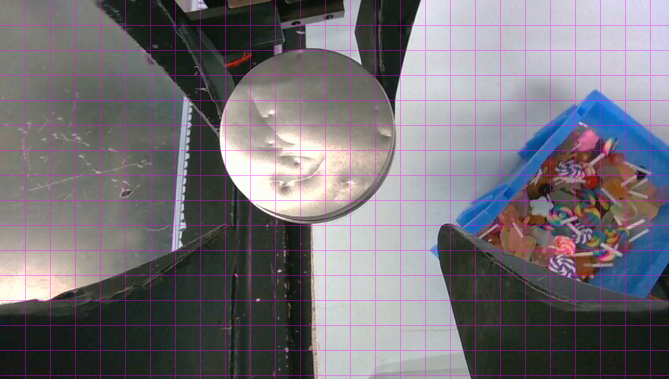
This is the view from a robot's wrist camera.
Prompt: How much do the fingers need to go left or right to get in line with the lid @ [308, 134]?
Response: 0.013 metres left

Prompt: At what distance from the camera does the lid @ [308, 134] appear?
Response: 0.155 metres

